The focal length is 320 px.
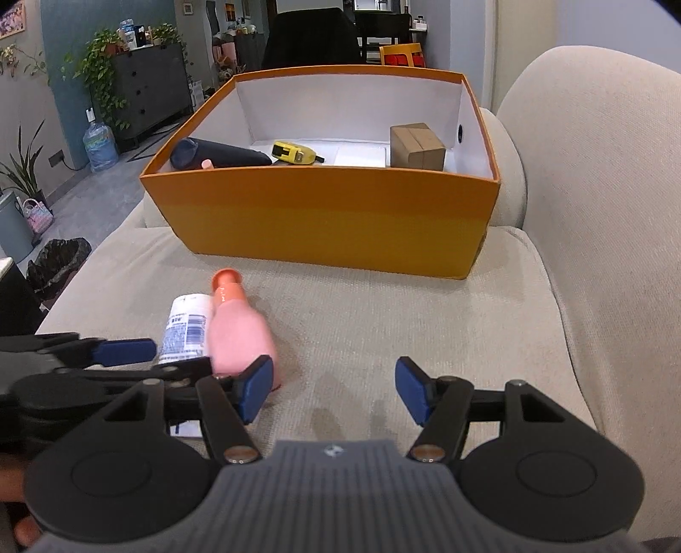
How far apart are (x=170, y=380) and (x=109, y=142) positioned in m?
2.876

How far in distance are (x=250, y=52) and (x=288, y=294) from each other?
17.729ft

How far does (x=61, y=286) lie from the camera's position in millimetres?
617

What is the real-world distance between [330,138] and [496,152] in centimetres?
24.6

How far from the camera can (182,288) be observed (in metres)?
0.293

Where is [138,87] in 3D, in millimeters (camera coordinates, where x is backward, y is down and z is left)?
(-2102, -1838, 1824)

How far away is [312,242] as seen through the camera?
27.6 cm

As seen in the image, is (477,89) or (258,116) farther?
(477,89)

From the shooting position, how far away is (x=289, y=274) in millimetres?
295

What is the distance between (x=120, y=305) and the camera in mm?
284

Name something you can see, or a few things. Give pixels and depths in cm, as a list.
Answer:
- orange box (332,217): 24.4 cm
- yellow tape measure (294,153): 34.3 cm
- tube (185,330): 22.0 cm
- sofa backrest (605,213): 21.7 cm
- dark blue cylinder (221,155): 29.2 cm
- pink bottle (238,336): 19.2 cm

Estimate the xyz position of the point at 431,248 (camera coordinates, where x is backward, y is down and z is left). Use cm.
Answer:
(-25.2, -3.1, -7.9)

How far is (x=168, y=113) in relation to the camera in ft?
8.669

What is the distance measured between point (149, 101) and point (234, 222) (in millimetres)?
3155

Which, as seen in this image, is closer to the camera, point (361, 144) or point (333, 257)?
point (333, 257)

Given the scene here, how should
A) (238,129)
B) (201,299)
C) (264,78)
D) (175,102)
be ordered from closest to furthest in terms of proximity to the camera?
(201,299) → (264,78) → (238,129) → (175,102)

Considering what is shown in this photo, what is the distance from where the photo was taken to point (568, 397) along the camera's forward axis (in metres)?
0.193

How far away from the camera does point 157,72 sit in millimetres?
2270
